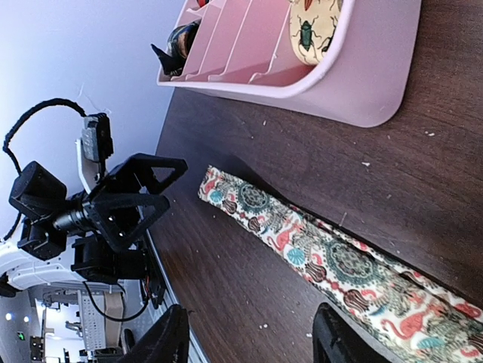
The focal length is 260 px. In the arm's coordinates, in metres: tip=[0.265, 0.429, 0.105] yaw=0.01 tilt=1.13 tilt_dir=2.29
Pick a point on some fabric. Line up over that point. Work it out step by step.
Fabric: at (425, 323)
Going straight down, the gripper lands at: (353, 294)
Error right in the picture ≈ 0.044 m
Error up in the picture ≈ -0.018 m
Picture right, in the arm's axes = (cos(yaw), sin(yaw)) = (cos(0.01), sin(0.01)) = (1.000, 0.010)
Picture up, in the arm's axes = (-sin(yaw), cos(yaw)) = (-0.010, 1.000)
Move = error right × picture right + error up × picture up = 0.044 × (1.000, 0.010) + (-0.018) × (-0.010, 1.000) = (0.044, -0.018) m
Target = tip + move = (0.265, 0.429) + (0.044, -0.018) = (0.309, 0.411) m
Length of the move = √(0.044² + (-0.018)²) = 0.048 m
Lined up already (within 0.02 m)? 0.048 ≥ 0.02, so no
